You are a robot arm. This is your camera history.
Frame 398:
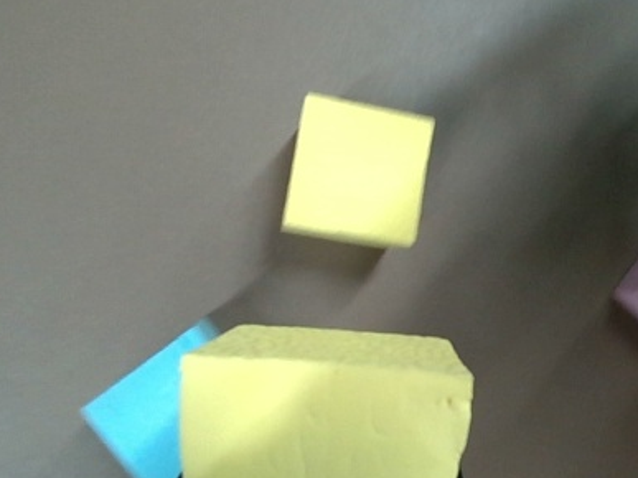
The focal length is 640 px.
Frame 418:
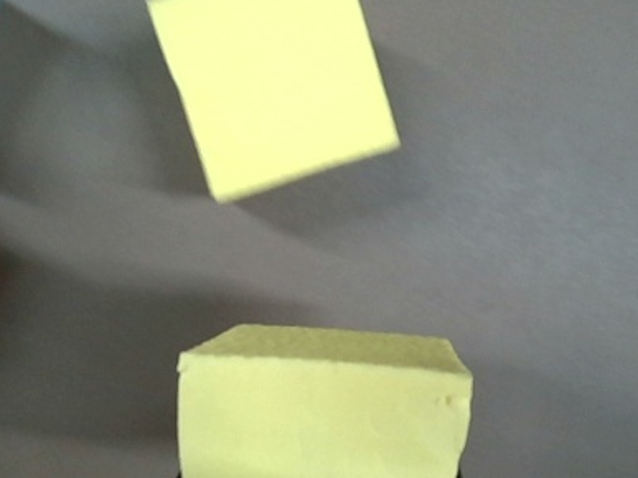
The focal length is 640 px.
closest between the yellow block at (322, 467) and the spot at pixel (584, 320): the yellow block at (322, 467)
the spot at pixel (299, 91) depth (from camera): 7.5 inches
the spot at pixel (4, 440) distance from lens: 9.8 inches
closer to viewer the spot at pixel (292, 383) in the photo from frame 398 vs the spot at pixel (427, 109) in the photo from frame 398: the spot at pixel (292, 383) in the photo from frame 398
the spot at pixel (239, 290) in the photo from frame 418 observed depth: 10.1 inches
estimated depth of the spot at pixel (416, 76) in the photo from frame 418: 10.2 inches
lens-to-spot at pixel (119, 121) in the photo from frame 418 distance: 9.7 inches
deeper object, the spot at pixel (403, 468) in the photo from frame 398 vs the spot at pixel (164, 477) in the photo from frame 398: the spot at pixel (164, 477) in the photo from frame 398
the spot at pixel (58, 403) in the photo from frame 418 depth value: 9.8 inches
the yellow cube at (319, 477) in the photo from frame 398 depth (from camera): 4.9 inches
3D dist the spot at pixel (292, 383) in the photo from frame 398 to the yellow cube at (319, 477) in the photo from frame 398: 0.8 inches
